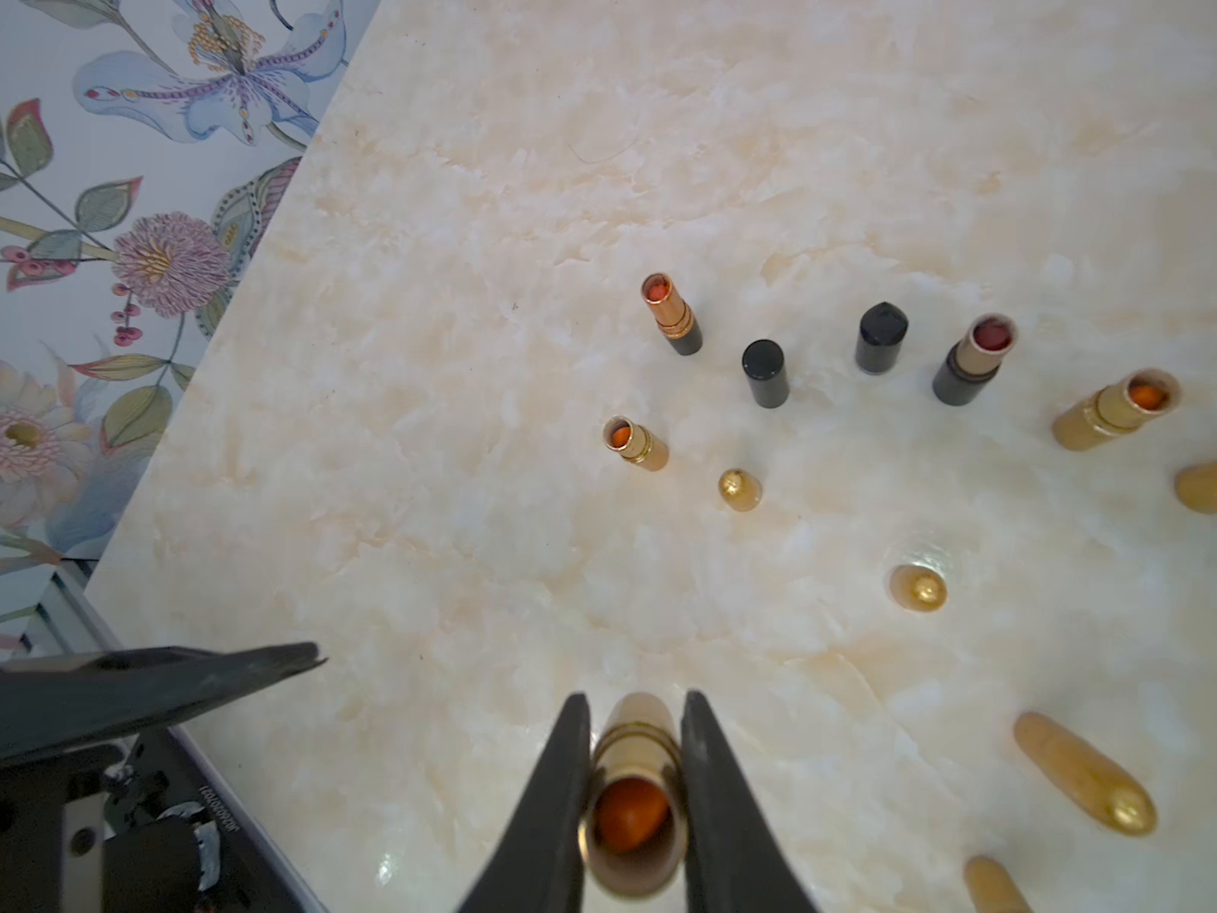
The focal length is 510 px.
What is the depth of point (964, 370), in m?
0.223
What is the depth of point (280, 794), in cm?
34.5
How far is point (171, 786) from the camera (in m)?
0.358
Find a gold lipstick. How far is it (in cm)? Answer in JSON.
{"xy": [633, 799], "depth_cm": 7.4}
